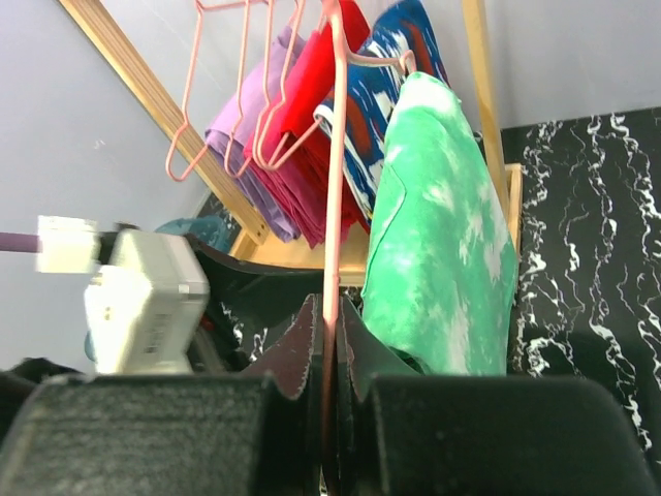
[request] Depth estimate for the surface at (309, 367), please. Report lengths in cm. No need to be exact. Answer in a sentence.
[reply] From the lens, the surface at (309, 367) is about 8 centimeters away.
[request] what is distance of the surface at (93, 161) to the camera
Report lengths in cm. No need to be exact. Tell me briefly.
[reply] The depth at the surface at (93, 161) is 95 centimeters.
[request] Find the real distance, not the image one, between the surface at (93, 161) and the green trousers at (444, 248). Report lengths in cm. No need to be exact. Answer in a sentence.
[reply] From the surface at (93, 161) to the green trousers at (444, 248) it is 97 centimeters.
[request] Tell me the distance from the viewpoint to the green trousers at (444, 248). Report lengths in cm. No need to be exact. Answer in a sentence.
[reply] From the viewpoint of this photo, the green trousers at (444, 248) are 25 centimeters away.
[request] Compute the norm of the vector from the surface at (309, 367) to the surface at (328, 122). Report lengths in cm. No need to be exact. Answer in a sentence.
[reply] The estimated distance from the surface at (328, 122) to the surface at (309, 367) is 43 centimeters.
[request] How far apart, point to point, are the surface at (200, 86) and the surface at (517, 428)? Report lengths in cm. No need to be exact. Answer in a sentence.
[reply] The surface at (200, 86) and the surface at (517, 428) are 111 centimeters apart.
